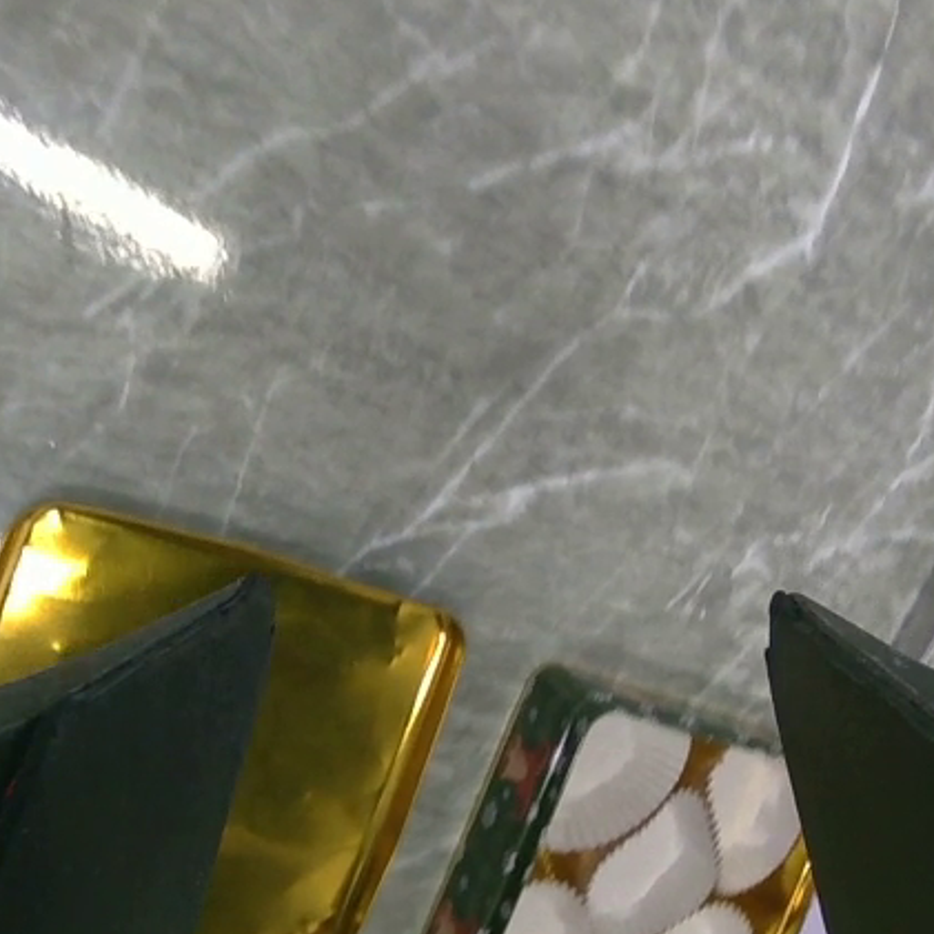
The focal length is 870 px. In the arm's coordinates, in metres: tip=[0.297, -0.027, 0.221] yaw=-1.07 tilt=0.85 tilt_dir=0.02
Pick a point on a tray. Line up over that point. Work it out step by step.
Tray: at (364, 668)
Spot straight below the gripper: (285, 473)
Offset right in the picture ≈ 0.029 m
Offset up in the picture ≈ -0.082 m
Picture right, in the arm's axes = (cos(yaw), sin(yaw)) = (cos(-1.07), sin(-1.07)) = (0.480, -0.877)
Picture up, in the arm's axes = (-sin(yaw), cos(yaw)) = (0.877, 0.480)
Move = offset right × picture right + offset up × picture up = 0.029 × (0.480, -0.877) + (-0.082) × (0.877, 0.480) = (-0.058, -0.065) m
Target = tip + move = (0.297, -0.027) + (-0.058, -0.065) = (0.239, -0.092) m
Length of the move = √((-0.058)² + (-0.065)²) = 0.087 m
Lined up before moving (within 0.02 m)? 0.087 ≥ 0.02, so no
